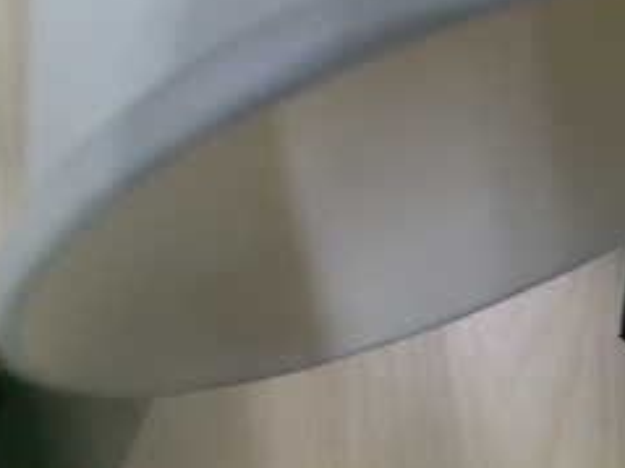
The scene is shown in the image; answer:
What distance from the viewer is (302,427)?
0.171 m

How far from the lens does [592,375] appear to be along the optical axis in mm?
170

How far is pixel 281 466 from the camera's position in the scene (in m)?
0.171

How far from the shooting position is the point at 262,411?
0.558 ft

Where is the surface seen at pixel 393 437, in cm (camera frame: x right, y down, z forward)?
(2.4, 6.1, 17.1)

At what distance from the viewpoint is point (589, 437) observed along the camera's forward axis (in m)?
0.172

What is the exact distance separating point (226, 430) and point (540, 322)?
99 millimetres

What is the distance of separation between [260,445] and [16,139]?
0.365ft

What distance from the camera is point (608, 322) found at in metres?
0.169

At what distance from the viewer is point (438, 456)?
6.76 inches

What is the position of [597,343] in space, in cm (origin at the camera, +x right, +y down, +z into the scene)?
(8.7, 3.4, 17.0)

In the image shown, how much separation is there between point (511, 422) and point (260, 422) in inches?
2.97

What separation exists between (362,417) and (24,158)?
0.122 meters

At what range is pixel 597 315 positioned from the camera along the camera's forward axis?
0.169m

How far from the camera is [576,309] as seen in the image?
0.554 feet

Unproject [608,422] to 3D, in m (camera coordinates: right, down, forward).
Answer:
(0.091, 0.058, 0.171)
